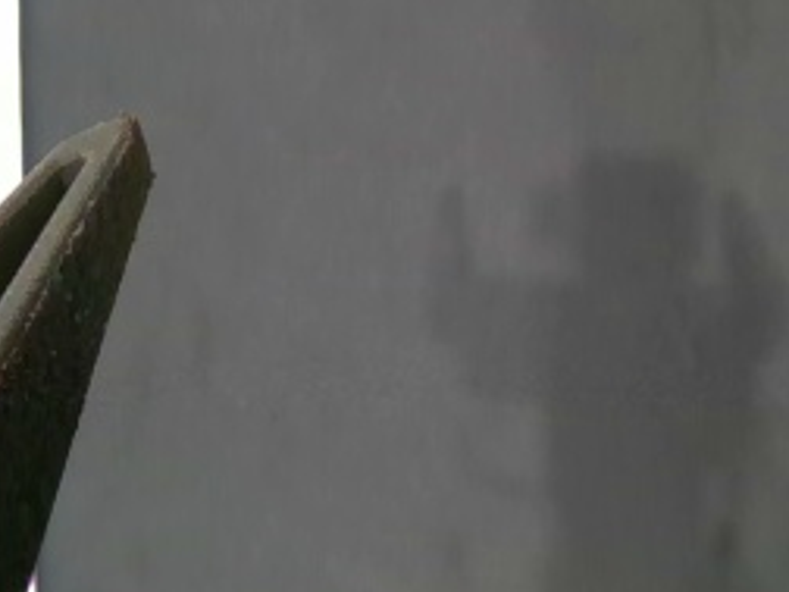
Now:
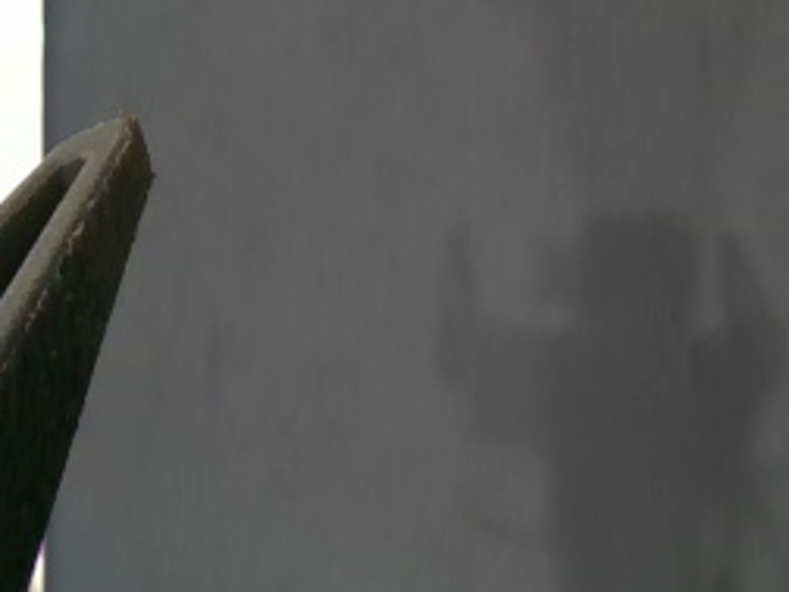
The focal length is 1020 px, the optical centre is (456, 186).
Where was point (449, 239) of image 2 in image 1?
[444, 222]
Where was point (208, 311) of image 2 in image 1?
[196, 295]
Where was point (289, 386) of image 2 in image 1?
[281, 372]
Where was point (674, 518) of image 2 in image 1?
[675, 507]
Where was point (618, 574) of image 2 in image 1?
[618, 563]
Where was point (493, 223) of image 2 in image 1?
[490, 206]
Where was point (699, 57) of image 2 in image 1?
[706, 34]
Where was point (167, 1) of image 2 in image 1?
out of view
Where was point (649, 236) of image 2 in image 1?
[652, 220]
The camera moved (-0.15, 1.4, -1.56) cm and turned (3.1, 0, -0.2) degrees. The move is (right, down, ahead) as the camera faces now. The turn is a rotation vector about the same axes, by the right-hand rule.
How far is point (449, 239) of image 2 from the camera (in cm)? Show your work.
Same point in image 1: (444, 222)
Lens distortion: small
With the camera's turn undone = (444, 222) rotated by (-3.1, 0, 0.2) degrees = (444, 277)
Parallax in y = 277 − 239 = 38 px
Pixels from centre = 277 − 186 = 91 px
Depth = (focal length × move down − pixels from centre × move ahead) ÷ parallax = (1020 × 1.4 − 91 × (-1.56)) ÷ 38 = (1428 − (-141.96)) ÷ 38 = 1569.96 ÷ 38 = 41.3 cm
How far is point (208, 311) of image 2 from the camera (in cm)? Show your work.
Same point in image 1: (196, 295)
Lens distortion: small
With the camera's turn undone = (196, 295) rotated by (-3.1, 0, 0.2) degrees = (194, 350)
Parallax in y = 350 − 311 = 39 px
Pixels from centre = 350 − 186 = 164 px
Depth = (focal length × move down − pixels from centre × move ahead) ÷ parallax = (1020 × 1.4 − 164 × (-1.56)) ÷ 39 = (1428 − (-255.84)) ÷ 39 = 1683.84 ÷ 39 = 43.2 cm
